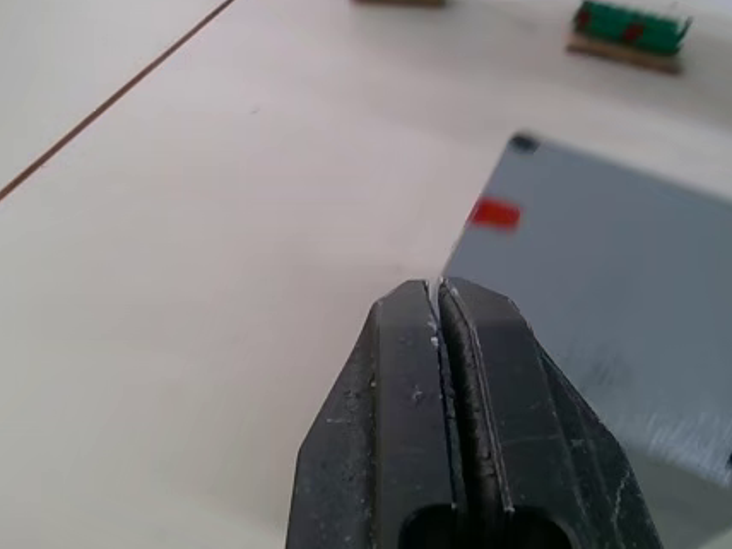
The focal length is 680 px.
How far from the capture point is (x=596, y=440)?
65mm

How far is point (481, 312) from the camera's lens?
7.9 cm

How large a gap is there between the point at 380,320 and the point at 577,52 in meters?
0.26

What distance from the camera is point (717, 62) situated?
11.95 inches

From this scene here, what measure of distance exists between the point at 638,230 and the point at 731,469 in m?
0.06

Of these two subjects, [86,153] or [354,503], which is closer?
[354,503]

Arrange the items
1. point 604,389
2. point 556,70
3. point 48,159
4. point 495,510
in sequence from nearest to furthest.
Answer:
point 495,510 → point 604,389 → point 48,159 → point 556,70

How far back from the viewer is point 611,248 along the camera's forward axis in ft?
0.51

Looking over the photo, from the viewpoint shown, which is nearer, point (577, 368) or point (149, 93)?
point (577, 368)

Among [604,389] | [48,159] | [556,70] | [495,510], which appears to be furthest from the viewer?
[556,70]

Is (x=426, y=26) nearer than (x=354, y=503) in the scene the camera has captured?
No

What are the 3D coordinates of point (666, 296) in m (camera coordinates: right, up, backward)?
(0.065, -0.005, -0.146)

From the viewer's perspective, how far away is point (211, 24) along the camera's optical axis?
296mm

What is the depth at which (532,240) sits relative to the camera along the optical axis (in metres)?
0.16

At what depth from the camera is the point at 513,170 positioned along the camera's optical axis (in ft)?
0.56

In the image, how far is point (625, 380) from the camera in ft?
0.44

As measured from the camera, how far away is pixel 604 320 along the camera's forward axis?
0.465ft

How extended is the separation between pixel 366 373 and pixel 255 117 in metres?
0.20

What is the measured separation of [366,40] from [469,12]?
5.6cm

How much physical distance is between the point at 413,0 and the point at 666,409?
0.24m

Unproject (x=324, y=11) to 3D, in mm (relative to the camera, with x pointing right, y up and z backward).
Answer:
(-20, 122, -308)

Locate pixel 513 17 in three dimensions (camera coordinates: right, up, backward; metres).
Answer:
(0.070, 0.122, -0.315)

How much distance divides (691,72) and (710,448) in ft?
0.74
